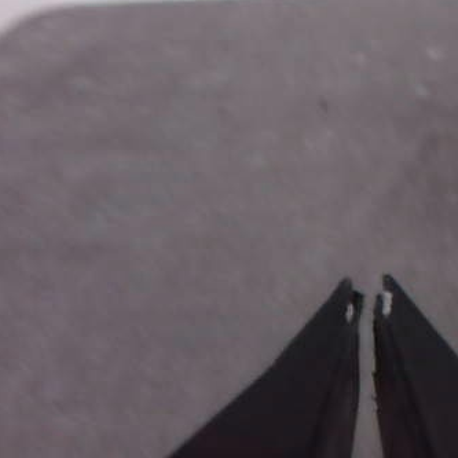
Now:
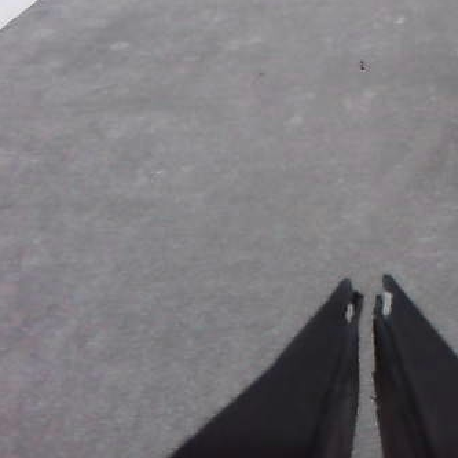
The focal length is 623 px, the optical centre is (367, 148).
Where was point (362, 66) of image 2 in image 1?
[323, 105]
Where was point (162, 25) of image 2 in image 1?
[125, 61]
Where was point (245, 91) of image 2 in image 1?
[207, 130]
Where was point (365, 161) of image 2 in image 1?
[323, 202]
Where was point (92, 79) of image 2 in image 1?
[53, 117]
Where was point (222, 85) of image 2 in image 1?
[184, 124]
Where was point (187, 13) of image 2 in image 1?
[151, 49]
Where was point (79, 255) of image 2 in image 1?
[35, 300]
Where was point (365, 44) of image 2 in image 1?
[326, 83]
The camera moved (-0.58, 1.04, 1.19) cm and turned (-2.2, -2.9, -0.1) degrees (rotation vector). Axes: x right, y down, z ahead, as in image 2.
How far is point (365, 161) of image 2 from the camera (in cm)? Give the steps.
Match in image 1: (323, 202)
Lens distortion: small
Without the rotation = (323, 202) rotated by (2.2, 2.9, 0.1) degrees = (355, 178)
Shift in y = 178 − 161 = 17 px
Pixels from centre = 178 − 148 = 30 px
Depth = (focal length × move down − pixels from centre × move ahead) / shift = (623 × 1.04 − 30 × 1.19) / 17 = (647.92 − 35.7) / 17 = 612.22 / 17 = 36.0 cm
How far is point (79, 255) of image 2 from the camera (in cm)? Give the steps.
Match in image 1: (35, 300)
Lens distortion: small
Without the rotation = (35, 300) rotated by (2.2, 2.9, 0.1) degrees = (77, 271)
Shift in y = 271 − 255 = 16 px
Pixels from centre = 271 − 148 = 123 px
Depth = (focal length × move down − pixels from centre × move ahead) / shift = (623 × 1.04 − 123 × 1.19) / 16 = (647.92 − 146.37) / 16 = 501.55 / 16 = 31.3 cm
